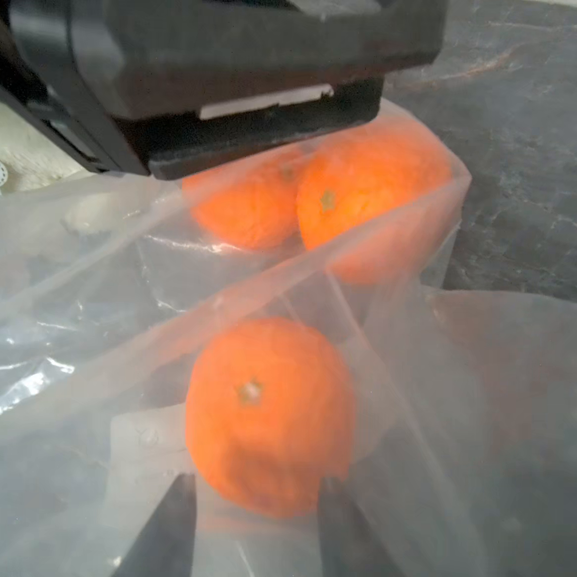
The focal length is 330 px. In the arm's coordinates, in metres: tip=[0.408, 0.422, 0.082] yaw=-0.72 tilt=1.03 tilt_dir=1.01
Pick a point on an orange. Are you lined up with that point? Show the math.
Orange: at (255, 224)
Going straight down, the gripper lands at: (300, 499)
Gap right in the picture ≈ -0.007 m
Gap up in the picture ≈ 0.104 m
Picture right, in the arm's axes = (cos(yaw), sin(yaw)) = (cos(-0.72), sin(-0.72)) = (0.752, -0.659)
Picture up, in the arm's axes = (-sin(yaw), cos(yaw)) = (0.659, 0.752)
Move = gap right × picture right + gap up × picture up = -0.007 × (0.752, -0.659) + 0.104 × (0.659, 0.752) = (0.063, 0.083) m
New position = tip + move = (0.408, 0.422) + (0.063, 0.083) = (0.471, 0.505) m
Distance to move = √(0.063² + 0.083²) = 0.104 m
Lined up (within 0.02 m)? 0.104 ≥ 0.02, so no
